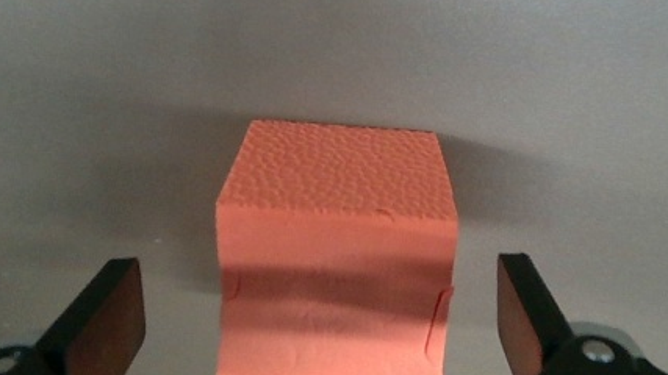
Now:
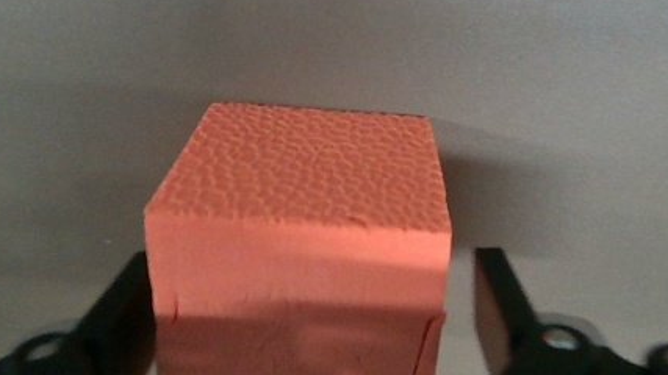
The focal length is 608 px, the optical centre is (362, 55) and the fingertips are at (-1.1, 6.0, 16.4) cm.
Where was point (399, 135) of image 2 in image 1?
[411, 146]
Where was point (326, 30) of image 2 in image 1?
[340, 55]
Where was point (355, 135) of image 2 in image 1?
[375, 146]
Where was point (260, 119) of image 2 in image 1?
[295, 133]
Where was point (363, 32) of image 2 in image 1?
[374, 58]
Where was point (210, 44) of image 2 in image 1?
[232, 63]
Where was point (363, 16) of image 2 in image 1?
[374, 45]
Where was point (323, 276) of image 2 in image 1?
[357, 253]
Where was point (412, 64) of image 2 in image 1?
[419, 87]
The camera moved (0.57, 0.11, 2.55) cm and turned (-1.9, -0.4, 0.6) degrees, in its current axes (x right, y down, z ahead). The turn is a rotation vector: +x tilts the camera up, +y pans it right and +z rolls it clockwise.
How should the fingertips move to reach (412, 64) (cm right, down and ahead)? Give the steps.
Same point in image 1: (419, 87)
Lens distortion: small, but the shift is too small to rely on once the turn is undone
Depth by eye ≈ 16.1 cm
Right of the camera = (x − centre x) × depth ÷ focal length = (412 − 362) × 16.1 ÷ 608 = 1.3 cm
Down from the camera = (y − centre y) × depth ÷ focal length = (64 − 55) × 16.1 ÷ 608 = 0.2 cm
Offset = (right, down, depth) − fingertips = (1.3, 0.2, 16.1) − (-1.1, 6.0, 16.4) = (2.4, -5.8, -0.3) cm
Would closing now pinch that exact spot? no
